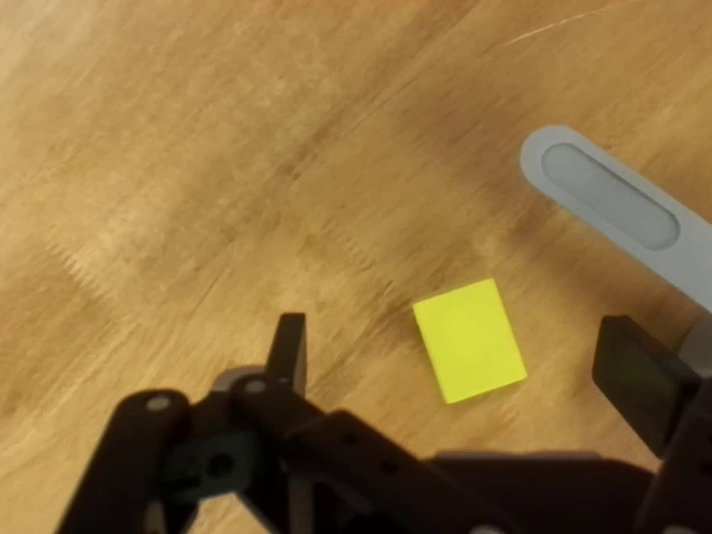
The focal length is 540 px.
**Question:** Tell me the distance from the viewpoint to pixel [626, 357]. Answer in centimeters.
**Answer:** 14.4 centimeters from the camera.

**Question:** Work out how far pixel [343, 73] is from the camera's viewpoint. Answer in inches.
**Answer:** Maybe 8.1 inches.

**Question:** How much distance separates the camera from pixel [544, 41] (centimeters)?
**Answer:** It's 20.5 centimeters away.

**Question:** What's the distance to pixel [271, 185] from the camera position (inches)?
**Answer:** Depth: 8.1 inches.

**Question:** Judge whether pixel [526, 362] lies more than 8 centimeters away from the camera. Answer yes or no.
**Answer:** yes

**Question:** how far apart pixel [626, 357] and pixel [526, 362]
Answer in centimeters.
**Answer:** About 6.1 centimeters, straight-line.

